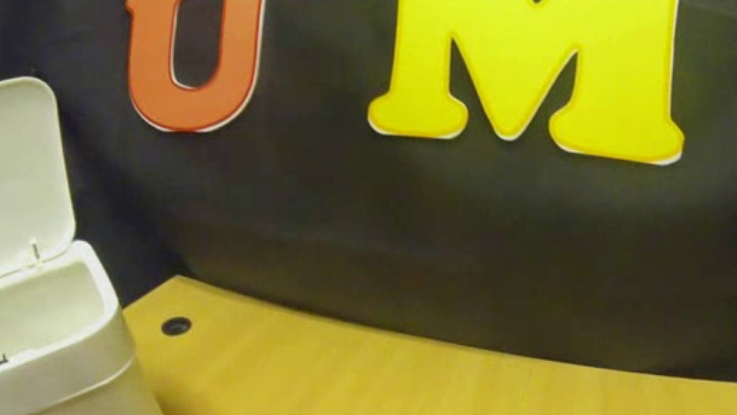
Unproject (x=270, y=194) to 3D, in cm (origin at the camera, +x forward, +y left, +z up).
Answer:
(65.7, 14.4, 2.3)

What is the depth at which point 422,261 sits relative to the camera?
0.606 metres

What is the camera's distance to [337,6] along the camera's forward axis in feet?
1.714

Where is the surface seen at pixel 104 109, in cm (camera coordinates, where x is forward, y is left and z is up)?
(75.3, 50.9, 22.5)

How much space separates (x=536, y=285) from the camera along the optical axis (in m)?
0.555

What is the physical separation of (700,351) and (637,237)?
0.804 feet

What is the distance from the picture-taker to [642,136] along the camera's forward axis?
42.2cm

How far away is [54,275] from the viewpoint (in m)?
0.380

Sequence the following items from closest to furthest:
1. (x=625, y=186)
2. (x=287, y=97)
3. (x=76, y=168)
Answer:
1. (x=625, y=186)
2. (x=287, y=97)
3. (x=76, y=168)

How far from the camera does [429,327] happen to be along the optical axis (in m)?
0.666

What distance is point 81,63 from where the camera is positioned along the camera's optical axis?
29.52 inches

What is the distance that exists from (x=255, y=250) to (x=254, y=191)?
0.378 ft

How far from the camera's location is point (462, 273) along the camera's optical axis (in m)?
0.591

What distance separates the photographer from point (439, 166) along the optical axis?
537 millimetres

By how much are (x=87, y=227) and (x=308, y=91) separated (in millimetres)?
657

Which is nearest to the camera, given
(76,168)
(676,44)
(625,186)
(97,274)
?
(97,274)

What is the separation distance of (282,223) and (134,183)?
1.129 ft

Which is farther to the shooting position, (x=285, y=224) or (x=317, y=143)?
(x=285, y=224)

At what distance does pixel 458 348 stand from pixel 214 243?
1.481ft

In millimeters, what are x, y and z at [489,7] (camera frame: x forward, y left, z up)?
(447, -122, 253)

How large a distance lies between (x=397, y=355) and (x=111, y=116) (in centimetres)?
70.6

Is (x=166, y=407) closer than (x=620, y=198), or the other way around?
(x=620, y=198)
